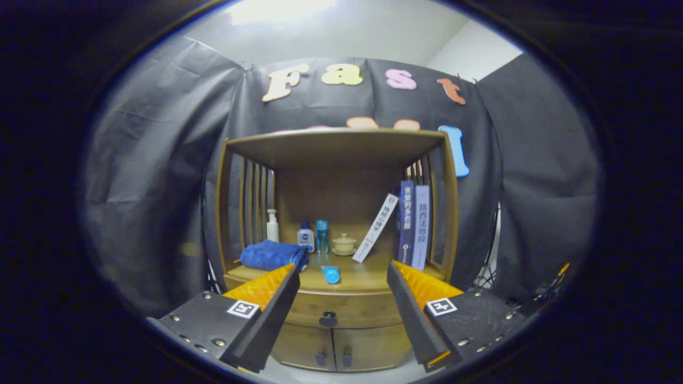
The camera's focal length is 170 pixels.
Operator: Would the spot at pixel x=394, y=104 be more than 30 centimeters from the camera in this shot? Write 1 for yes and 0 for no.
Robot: 1
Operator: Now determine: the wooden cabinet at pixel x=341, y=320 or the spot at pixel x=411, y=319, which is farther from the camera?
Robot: wooden cabinet at pixel x=341, y=320
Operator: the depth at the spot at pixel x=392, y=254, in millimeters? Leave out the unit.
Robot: 563
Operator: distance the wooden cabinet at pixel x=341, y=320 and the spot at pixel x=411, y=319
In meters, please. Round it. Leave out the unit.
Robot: 0.31
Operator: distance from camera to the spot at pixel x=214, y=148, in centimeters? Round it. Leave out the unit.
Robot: 64
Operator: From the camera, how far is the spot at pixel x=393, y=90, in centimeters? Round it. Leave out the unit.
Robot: 80
